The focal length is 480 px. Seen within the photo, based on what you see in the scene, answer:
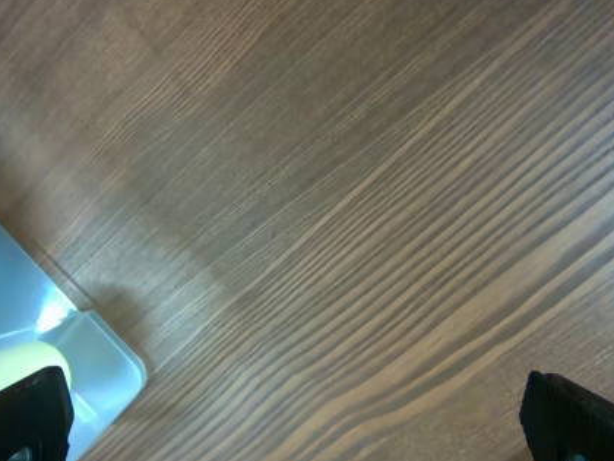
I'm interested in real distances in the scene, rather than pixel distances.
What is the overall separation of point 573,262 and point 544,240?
2.3cm

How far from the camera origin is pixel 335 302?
335 millimetres

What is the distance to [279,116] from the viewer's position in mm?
326

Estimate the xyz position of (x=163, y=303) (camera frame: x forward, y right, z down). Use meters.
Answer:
(0.361, -0.109, 0.055)

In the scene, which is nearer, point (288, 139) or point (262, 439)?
point (288, 139)

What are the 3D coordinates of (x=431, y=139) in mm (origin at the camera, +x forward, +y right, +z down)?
(308, 82, -59)

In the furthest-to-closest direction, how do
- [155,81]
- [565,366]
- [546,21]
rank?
[155,81], [565,366], [546,21]

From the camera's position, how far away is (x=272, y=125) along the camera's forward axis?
12.89 inches

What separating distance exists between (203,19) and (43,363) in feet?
0.829

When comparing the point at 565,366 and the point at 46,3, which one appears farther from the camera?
the point at 46,3

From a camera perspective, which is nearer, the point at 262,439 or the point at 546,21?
the point at 546,21

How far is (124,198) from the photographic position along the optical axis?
357mm

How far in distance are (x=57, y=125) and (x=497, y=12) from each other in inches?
12.70

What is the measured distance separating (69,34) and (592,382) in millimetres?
441

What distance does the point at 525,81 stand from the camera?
0.960ft

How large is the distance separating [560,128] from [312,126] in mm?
158

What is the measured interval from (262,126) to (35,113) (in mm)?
183

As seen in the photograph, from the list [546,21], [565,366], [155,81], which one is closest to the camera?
[546,21]

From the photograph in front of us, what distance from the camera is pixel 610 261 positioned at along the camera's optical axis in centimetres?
29.7

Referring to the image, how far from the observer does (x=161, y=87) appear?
1.114 feet

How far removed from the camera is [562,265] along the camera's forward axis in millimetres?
303

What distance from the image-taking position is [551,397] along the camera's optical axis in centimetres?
8.6

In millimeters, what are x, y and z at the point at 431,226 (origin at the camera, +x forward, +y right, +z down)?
(315, 83, -3)
